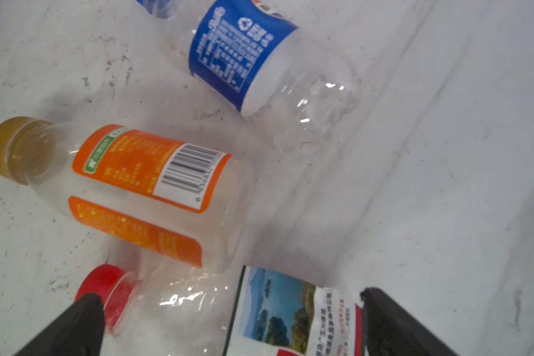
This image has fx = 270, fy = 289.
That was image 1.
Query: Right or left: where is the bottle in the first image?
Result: Left.
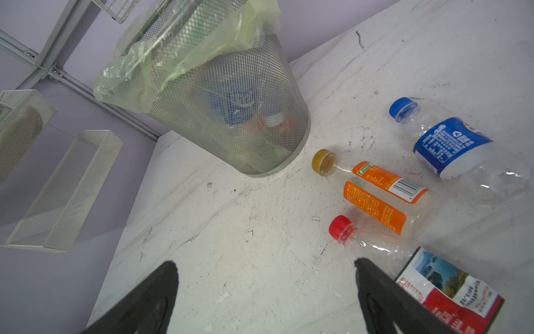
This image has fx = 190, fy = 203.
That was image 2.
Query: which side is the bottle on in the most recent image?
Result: Right.
